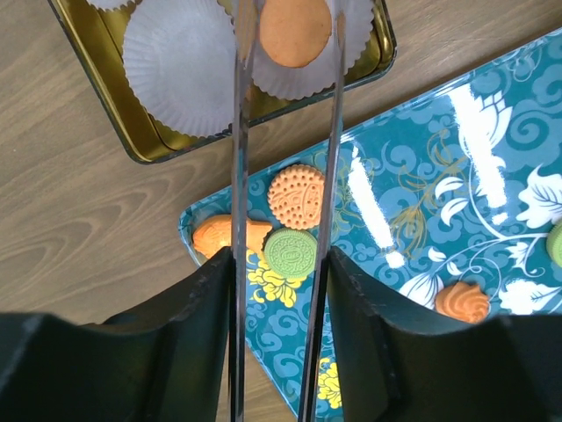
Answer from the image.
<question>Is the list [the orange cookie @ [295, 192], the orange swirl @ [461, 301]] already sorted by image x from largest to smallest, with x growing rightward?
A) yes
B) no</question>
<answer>B</answer>
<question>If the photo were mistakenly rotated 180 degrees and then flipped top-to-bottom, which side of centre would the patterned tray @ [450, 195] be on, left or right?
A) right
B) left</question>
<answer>B</answer>
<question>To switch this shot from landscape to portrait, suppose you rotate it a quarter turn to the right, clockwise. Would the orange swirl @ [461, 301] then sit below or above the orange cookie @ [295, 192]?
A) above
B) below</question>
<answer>B</answer>
